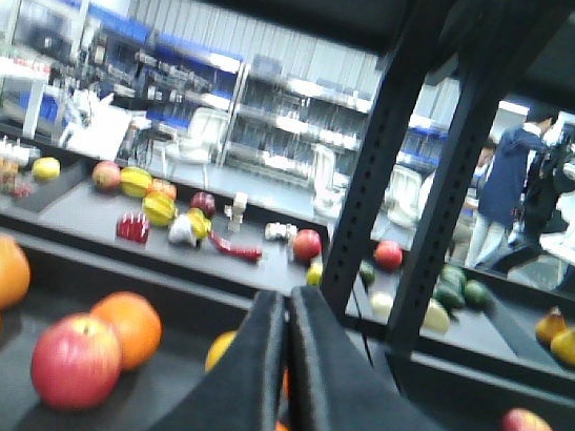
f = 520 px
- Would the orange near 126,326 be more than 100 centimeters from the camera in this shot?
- Nope.
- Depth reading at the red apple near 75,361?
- 55.1 centimeters.
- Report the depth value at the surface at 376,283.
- 139.6 centimeters.
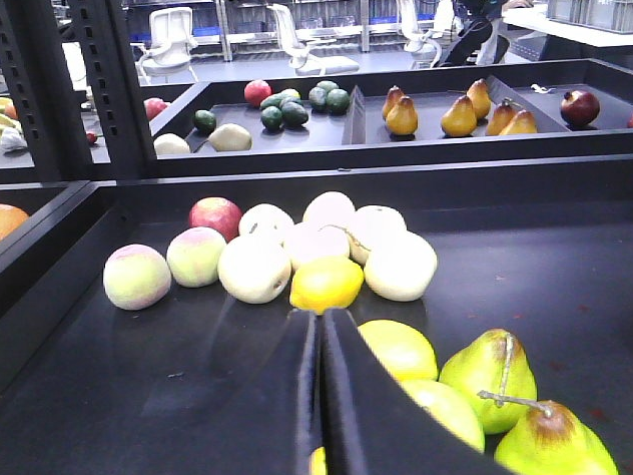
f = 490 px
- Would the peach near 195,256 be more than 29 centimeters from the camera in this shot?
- Yep.
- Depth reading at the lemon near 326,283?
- 54.6 centimeters.
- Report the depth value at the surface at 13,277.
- 58.9 centimeters.
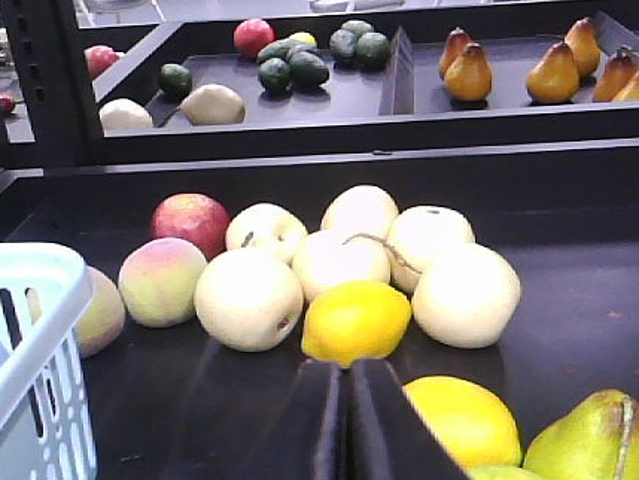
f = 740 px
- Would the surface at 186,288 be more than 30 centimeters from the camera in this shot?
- Yep.
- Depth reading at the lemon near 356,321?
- 54.3 centimeters.
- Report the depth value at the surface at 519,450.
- 43.1 centimeters.
